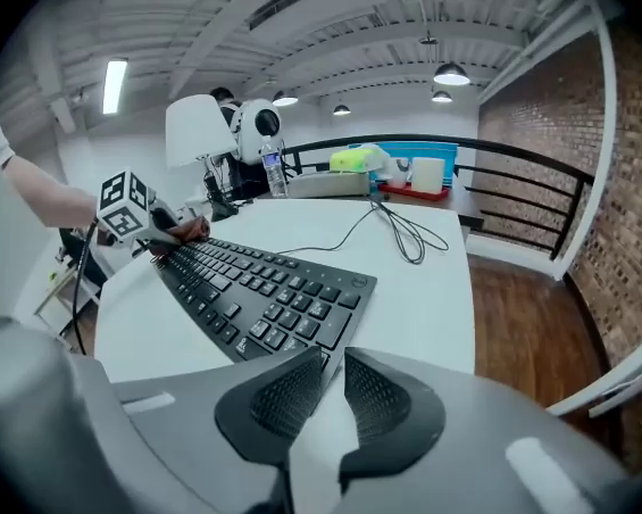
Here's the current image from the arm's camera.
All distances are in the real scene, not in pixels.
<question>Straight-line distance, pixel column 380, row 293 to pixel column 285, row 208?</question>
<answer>36.7 cm.</answer>
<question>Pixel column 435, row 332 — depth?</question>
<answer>11.8 cm.</answer>
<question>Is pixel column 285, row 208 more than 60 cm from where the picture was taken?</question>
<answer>No.</answer>
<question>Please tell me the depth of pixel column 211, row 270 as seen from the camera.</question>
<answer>22.1 cm.</answer>
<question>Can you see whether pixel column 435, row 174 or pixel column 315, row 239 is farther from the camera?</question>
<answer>Pixel column 435, row 174.</answer>
